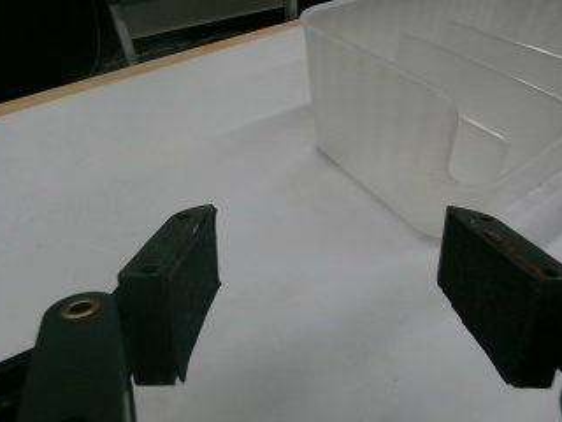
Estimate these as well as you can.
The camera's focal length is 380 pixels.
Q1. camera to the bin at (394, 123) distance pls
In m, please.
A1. 0.192m.

